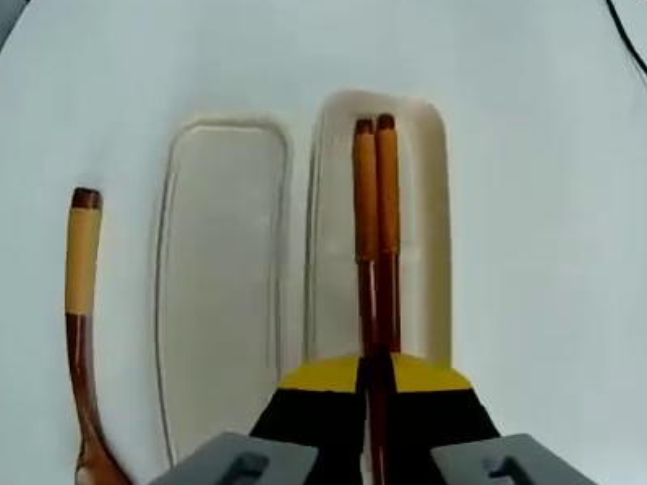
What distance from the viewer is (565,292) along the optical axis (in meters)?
0.148

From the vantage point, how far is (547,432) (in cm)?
13.5

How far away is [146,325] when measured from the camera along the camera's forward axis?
5.04 inches

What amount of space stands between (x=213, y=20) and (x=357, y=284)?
157mm

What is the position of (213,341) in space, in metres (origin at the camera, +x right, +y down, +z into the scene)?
(-0.045, 0.040, 0.129)

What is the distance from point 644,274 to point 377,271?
0.198m

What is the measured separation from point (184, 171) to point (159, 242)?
0.032 m

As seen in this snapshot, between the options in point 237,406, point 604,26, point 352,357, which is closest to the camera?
point 352,357

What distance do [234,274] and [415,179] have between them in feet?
0.269

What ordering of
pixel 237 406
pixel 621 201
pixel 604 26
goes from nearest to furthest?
pixel 237 406
pixel 621 201
pixel 604 26

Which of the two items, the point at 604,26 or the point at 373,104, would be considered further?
the point at 604,26

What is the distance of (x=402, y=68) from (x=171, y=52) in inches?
4.91

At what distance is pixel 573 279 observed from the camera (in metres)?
0.150

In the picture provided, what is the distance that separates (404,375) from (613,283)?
0.163m

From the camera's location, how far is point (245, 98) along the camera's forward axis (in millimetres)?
148

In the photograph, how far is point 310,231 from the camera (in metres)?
0.139

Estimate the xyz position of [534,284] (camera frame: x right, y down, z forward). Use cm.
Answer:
(10.3, 2.4, 14.7)

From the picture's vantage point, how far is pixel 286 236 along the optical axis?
5.44 inches

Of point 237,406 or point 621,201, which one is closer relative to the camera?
point 237,406

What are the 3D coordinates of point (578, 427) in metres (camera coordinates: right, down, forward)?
(0.140, 0.115, 0.136)

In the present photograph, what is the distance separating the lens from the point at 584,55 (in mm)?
183

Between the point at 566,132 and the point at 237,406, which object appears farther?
the point at 566,132

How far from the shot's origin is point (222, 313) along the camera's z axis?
0.431ft
